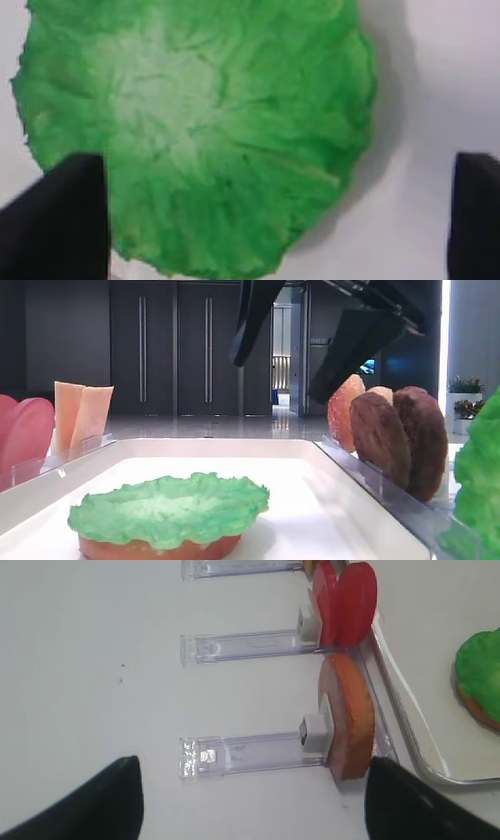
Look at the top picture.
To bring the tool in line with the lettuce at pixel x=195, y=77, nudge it left.
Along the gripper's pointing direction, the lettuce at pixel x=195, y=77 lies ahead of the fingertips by eight centimetres.
